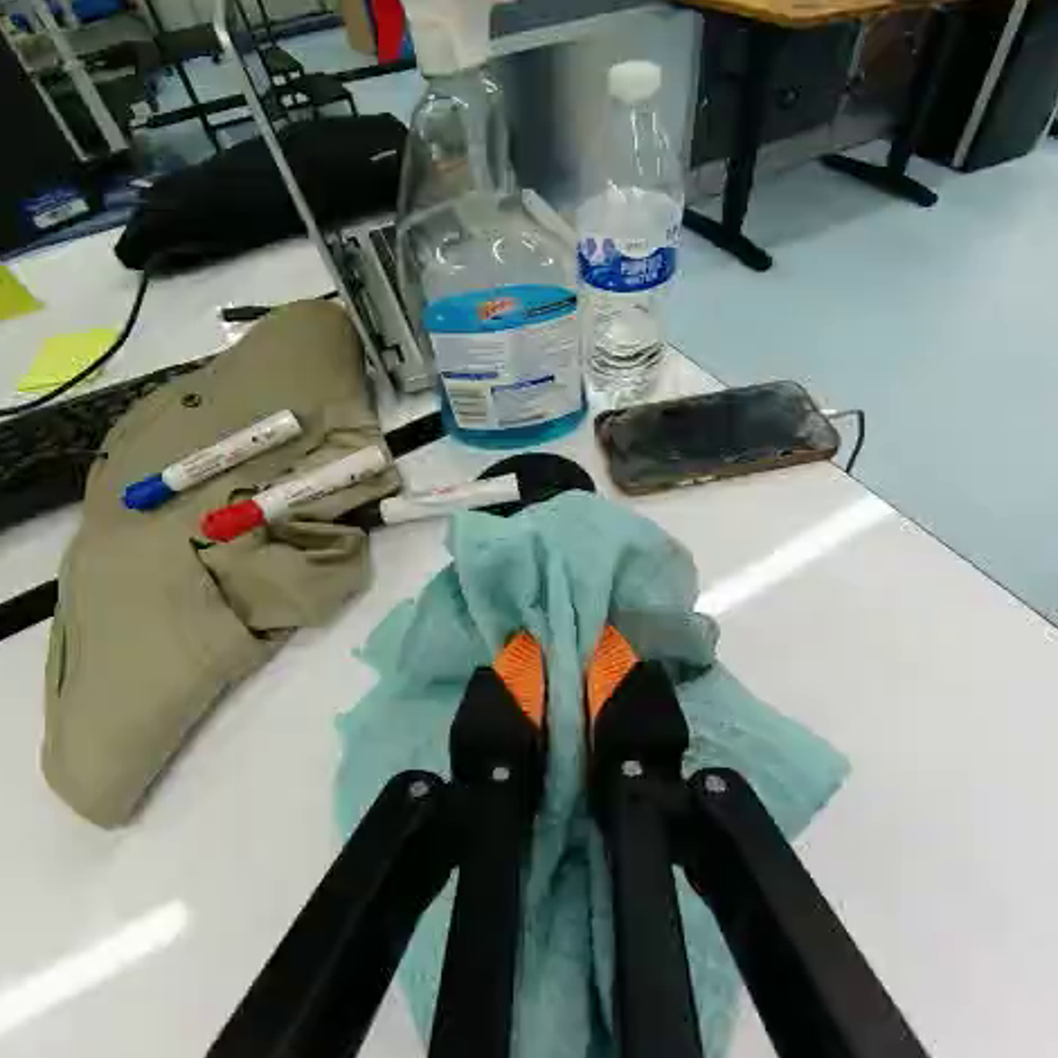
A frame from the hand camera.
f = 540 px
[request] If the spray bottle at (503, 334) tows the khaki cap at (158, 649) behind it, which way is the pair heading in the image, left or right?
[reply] Right
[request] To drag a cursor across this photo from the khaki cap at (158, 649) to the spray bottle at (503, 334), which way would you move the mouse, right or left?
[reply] Right
